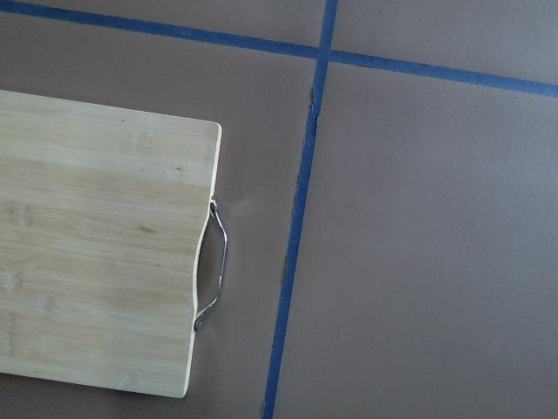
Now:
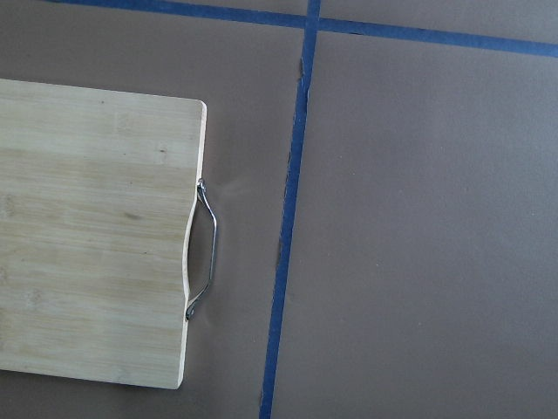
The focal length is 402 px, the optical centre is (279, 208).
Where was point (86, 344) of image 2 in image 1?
[96, 351]
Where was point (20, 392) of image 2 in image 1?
[27, 397]
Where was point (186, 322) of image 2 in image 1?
[193, 333]
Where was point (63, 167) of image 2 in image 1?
[82, 180]
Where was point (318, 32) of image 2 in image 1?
[329, 63]
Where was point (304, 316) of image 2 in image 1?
[307, 330]
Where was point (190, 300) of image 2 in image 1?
[198, 312]
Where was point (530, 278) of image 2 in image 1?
[520, 301]
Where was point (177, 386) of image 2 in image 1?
[182, 395]
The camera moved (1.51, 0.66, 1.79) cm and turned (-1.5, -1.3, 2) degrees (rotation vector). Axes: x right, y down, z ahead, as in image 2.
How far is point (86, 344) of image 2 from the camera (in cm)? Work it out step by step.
Match in image 1: (96, 351)
Lens distortion: small
With the camera's turn undone = (96, 351) rotated by (1.5, 1.3, -2) degrees = (113, 344)
Parallax in x = 113 - 86 = 27 px
Pixels from centre = 113 - 279 = -166 px
Depth = (focal length * move right - pixels from centre * move ahead) / parallax = (402 * 1.51 - (-166) * 1.79) / 27 = (607.02 - (-297.14)) / 27 = 904.16 / 27 = 33.5 cm
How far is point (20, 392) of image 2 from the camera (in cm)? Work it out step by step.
Match in image 1: (27, 397)
Lens distortion: small
With the camera's turn undone = (27, 397) rotated by (1.5, 1.3, -2) degrees = (49, 390)
Parallax in x = 49 - 20 = 29 px
Pixels from centre = 49 - 279 = -230 px
Depth = (focal length * move right - pixels from centre * move ahead) / parallax = (402 * 1.51 - (-230) * 1.79) / 29 = (607.02 - (-411.7)) / 29 = 1018.72 / 29 = 35.1 cm
